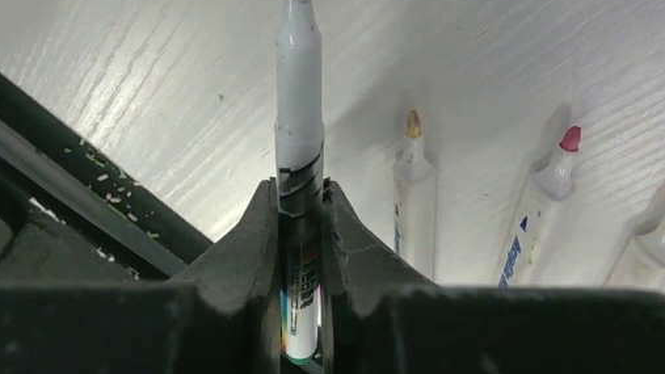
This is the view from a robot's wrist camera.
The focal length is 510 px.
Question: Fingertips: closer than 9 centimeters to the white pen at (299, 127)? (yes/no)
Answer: yes

